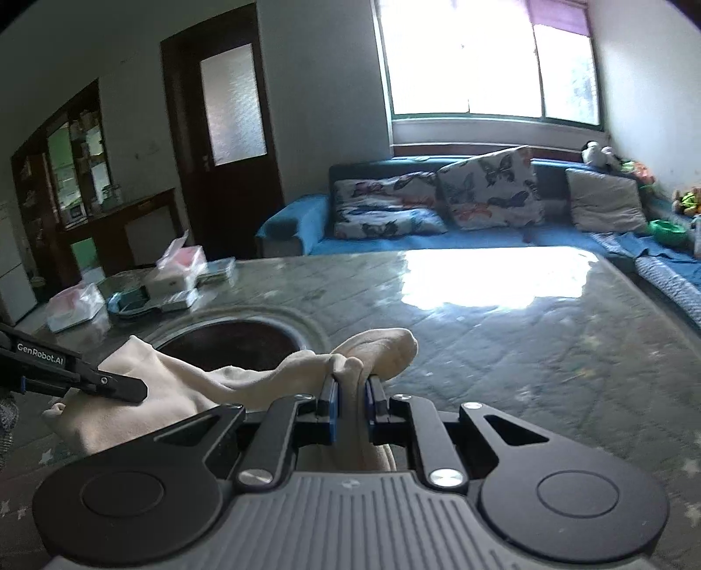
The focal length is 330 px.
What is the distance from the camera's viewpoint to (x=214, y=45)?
6.016 feet

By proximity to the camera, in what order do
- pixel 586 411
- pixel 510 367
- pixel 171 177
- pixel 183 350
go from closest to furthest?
pixel 586 411 < pixel 510 367 < pixel 183 350 < pixel 171 177

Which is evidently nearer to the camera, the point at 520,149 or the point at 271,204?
the point at 520,149

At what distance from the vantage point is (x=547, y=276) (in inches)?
17.21

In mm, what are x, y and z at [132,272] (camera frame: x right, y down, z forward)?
(-572, -82, 713)

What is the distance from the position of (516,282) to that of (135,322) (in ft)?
2.015

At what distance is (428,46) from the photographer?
206.4 centimetres

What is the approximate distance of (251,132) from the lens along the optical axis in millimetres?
2272

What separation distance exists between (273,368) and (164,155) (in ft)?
8.538

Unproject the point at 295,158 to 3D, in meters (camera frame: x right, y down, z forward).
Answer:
(-0.376, -0.998, 2.048)

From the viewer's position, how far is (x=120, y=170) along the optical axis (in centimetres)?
218.3

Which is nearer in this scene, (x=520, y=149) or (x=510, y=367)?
(x=510, y=367)

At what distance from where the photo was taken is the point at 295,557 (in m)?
0.038

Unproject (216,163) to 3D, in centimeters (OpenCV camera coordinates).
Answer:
(-113.2, -119.1, 240.5)

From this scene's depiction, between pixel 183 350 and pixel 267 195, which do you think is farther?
pixel 267 195

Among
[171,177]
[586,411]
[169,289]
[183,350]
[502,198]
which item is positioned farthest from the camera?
[171,177]

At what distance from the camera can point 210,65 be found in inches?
77.13

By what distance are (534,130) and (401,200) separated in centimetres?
156.8

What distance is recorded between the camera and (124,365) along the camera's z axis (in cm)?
21.9

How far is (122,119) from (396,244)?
102.14 inches

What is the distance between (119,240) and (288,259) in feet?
8.315

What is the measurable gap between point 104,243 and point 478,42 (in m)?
3.729

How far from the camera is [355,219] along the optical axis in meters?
1.732
